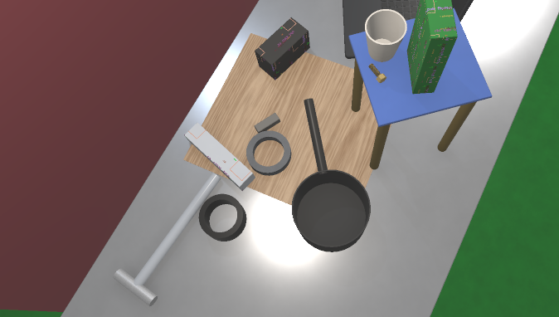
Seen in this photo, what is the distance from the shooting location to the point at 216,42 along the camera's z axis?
1880 mm

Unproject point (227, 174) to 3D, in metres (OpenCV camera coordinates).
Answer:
(-0.122, 0.038, 1.162)

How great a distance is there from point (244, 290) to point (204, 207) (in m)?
0.208

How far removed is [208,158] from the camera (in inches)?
46.52

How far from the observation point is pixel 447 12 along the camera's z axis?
72.4 cm

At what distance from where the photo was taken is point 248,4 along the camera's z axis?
6.500 ft

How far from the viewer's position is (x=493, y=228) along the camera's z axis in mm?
2014

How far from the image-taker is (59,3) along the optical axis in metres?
1.113

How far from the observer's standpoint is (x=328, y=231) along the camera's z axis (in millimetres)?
1132

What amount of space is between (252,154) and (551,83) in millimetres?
1660

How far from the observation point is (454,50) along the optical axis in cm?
90.7

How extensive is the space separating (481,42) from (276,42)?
0.525m

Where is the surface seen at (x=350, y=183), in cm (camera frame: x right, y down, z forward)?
(16.2, 5.8, 112.2)

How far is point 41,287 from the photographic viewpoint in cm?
154.4

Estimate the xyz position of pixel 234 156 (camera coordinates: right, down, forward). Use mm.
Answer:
(-108, -5, 1175)
